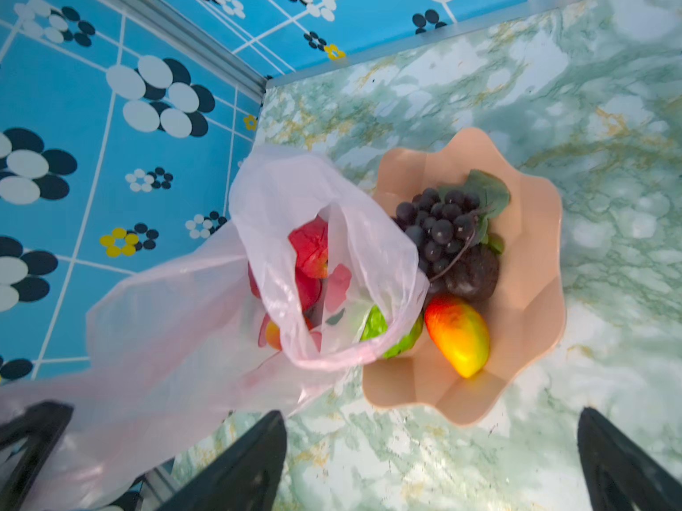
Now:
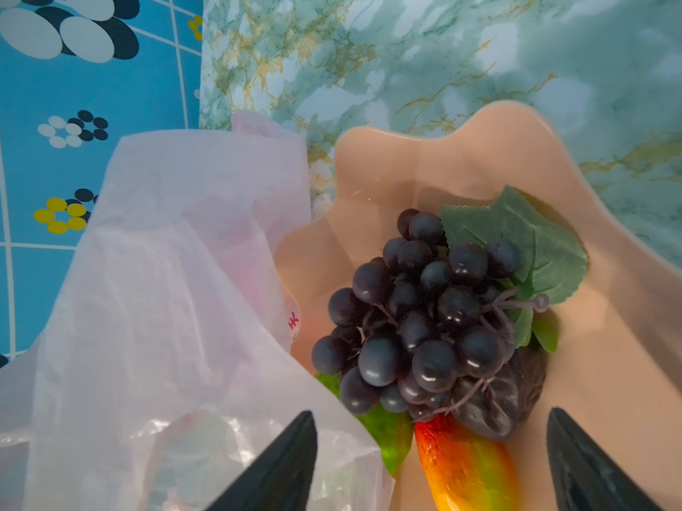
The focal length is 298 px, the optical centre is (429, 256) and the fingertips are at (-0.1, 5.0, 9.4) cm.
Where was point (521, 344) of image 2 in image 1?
[483, 239]
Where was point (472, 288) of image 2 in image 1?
[457, 205]
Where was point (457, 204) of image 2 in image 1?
[446, 186]
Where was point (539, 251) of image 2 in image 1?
[488, 197]
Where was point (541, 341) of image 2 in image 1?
[495, 247]
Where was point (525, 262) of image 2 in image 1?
[482, 201]
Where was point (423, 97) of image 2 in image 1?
[422, 147]
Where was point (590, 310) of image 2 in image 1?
[516, 226]
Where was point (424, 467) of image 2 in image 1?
[432, 329]
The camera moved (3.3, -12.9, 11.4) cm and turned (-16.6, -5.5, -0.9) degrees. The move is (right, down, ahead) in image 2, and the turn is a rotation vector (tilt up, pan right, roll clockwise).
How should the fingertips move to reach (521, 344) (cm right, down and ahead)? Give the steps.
Match in image 1: (483, 239)
Lens distortion: small
Without the rotation = (483, 239) rotated by (16.6, 5.5, 0.9) degrees = (519, 148)
Shift in y = 148 − 344 = -196 px
Pixels from centre = 148 − 256 = -108 px
Depth = (focal length × move down − pixels from centre × move ahead) ÷ shift = (298 × (-12.9) − (-108) × 11.4) ÷ (-196) = (-3844.2 − (-1231.2)) ÷ (-196) = -2613 ÷ (-196) = 13.3 cm
Right of the camera ≈ 4.1 cm
Down from the camera ≈ 3.7 cm
From the fingertips = (right, down, depth) − fingertips = (4.1, 3.7, 13.3) − (-0.1, 5.0, 9.4) = (4.2, -1.3, 3.9) cm
Would the fingertips close on that exact spot? no
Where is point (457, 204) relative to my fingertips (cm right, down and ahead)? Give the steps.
Match in image 1: (446, 186)
Lens distortion: small
Without the rotation = (446, 186) rotated by (16.6, 5.5, 0.9) degrees = (481, 84)
Shift in y = 84 − 204 = -120 px
Pixels from centre = 84 − 256 = -172 px
Depth = (focal length × move down − pixels from centre × move ahead) ÷ shift = (298 × (-12.9) − (-172) × 11.4) ÷ (-120) = (-3844.2 − (-1960.8)) ÷ (-120) = -1883.4 ÷ (-120) = 15.7 cm
Right of the camera = (x − centre x) × depth ÷ focal length = (457 − 429) × 15.7 ÷ 298 = 1.5 cm
Down from the camera = (y − centre y) × depth ÷ focal length = (204 − 256) × 15.7 ÷ 298 = -2.7 cm
From the fingertips = (right, down, depth) − fingertips = (1.5, -2.7, 15.7) − (-0.1, 5.0, 9.4) = (1.6, -7.7, 6.3) cm
Would the fingertips close on that exact spot? no
